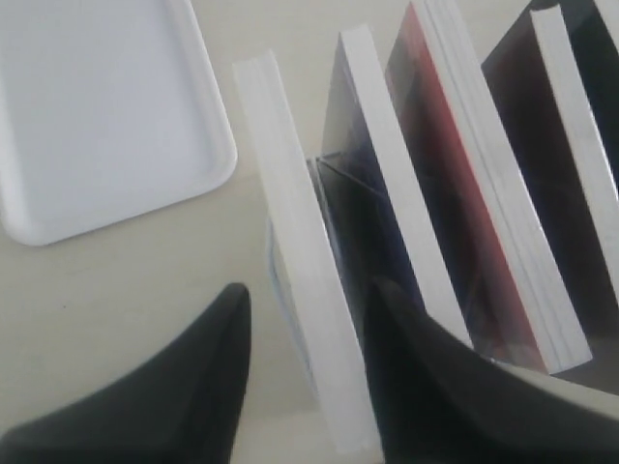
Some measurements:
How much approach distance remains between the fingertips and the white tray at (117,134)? ~0.303 m
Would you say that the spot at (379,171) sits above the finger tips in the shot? Yes
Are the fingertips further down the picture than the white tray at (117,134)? Yes
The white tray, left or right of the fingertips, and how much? Left 0.163 m
